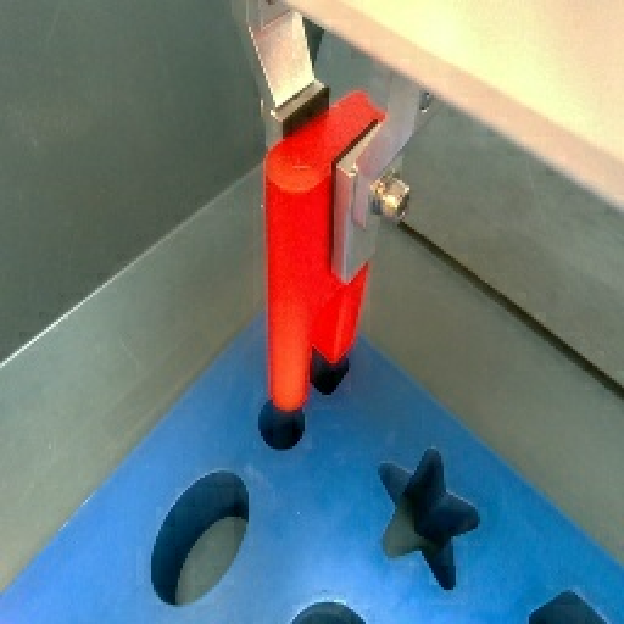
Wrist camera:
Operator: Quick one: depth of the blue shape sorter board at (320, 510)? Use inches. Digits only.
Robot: 6.6
